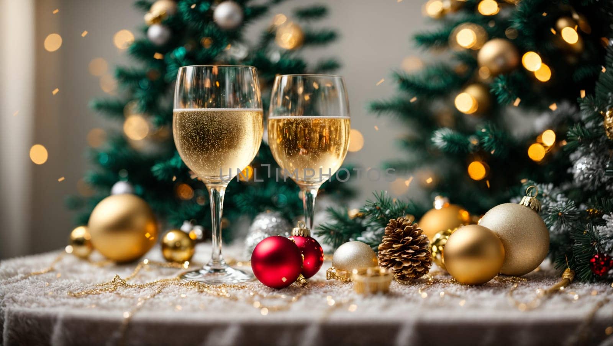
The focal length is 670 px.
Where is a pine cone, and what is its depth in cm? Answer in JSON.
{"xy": [404, 250], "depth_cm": 60.8}
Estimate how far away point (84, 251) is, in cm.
74.1
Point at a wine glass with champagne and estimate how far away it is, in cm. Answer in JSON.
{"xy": [216, 142], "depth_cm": 62.1}
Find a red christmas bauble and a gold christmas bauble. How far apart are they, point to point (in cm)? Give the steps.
Red christmas bauble: pixel (276, 261), depth ~ 58.4 cm
Gold christmas bauble: pixel (518, 236), depth ~ 60.7 cm
Offset in the image plane ~ 21.9 cm
Depth offset = 60.7 - 58.4 = 2.3 cm
Straight-line distance = sqrt(offset in the image plane**2 + depth offset**2) = sqrt(21.9**2 + 2.3**2) = 22.0 cm
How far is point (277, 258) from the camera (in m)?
0.584
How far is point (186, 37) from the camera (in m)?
0.842
